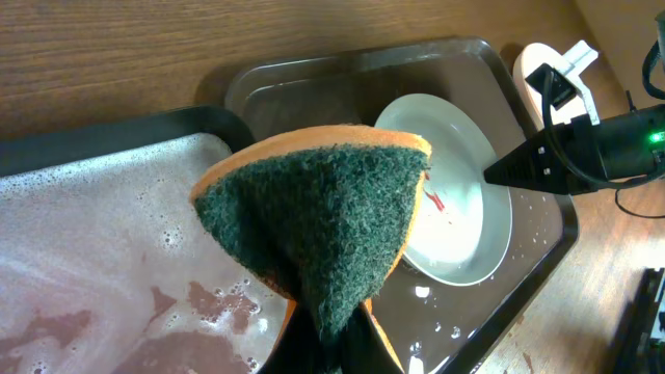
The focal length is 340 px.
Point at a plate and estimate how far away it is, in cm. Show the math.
Location: (460, 234)
Endpoints: (427, 95), (470, 284)
Apparent span = √((470 - 427)² + (284 - 95)²) = 194 px
True span ≈ 19.1 cm
Distance from the camera = focal length · true span / apparent span = 340 · 19.1 / 194 = 33.5 cm
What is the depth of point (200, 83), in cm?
24.6
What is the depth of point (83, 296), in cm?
16.8
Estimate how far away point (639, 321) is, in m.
0.464
